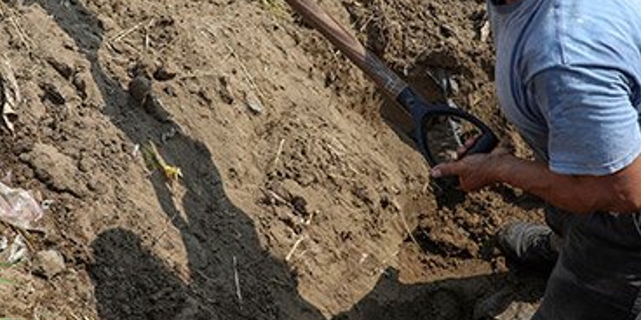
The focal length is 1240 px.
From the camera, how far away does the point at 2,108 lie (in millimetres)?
3789

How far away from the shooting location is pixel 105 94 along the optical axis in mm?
4014

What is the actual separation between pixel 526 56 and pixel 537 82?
0.07 meters

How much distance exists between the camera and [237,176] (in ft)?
13.8

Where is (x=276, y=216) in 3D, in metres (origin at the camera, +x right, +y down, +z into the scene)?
(-0.15, 0.19, 4.21)

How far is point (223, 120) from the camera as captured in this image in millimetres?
4239

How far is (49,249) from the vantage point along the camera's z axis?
11.9 ft

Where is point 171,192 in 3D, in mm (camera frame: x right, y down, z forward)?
(-479, 104, 3983)

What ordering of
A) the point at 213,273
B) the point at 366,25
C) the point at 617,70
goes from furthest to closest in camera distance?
the point at 366,25
the point at 213,273
the point at 617,70

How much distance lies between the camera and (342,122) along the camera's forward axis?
15.2 ft

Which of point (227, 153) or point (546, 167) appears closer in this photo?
point (546, 167)

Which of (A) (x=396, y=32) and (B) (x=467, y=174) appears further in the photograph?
(A) (x=396, y=32)

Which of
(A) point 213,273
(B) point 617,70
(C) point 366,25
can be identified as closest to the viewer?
(B) point 617,70

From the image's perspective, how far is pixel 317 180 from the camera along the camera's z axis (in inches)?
172

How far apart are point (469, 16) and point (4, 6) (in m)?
1.89

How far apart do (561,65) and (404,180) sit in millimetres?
1911

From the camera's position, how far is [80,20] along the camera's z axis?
13.5 ft

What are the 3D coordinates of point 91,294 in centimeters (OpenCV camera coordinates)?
(-68, 40, 365)

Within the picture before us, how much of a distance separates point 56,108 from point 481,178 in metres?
1.39

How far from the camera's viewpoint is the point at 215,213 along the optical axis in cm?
406

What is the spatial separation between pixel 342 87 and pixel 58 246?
150 centimetres

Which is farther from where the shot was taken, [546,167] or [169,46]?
[169,46]

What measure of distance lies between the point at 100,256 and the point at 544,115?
4.66 ft
